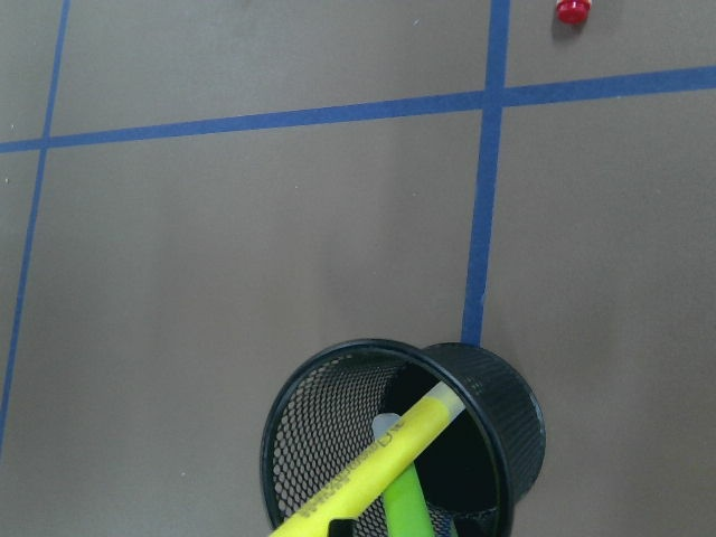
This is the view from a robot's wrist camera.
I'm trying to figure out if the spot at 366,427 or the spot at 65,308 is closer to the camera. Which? The nearer to the camera, of the spot at 366,427 and the spot at 65,308, is the spot at 366,427.
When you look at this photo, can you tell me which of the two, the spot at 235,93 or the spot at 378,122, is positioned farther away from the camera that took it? As for the spot at 235,93 and the spot at 378,122, the farther away is the spot at 235,93.
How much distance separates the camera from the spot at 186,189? From where the picture was taken, the spot at 186,189 is about 14.5 inches away.
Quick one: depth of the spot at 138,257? The image puts the spot at 138,257 at a depth of 15.1 inches.
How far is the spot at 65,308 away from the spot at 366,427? From the spot at 65,308 to the spot at 366,427 it is 11.8 inches.
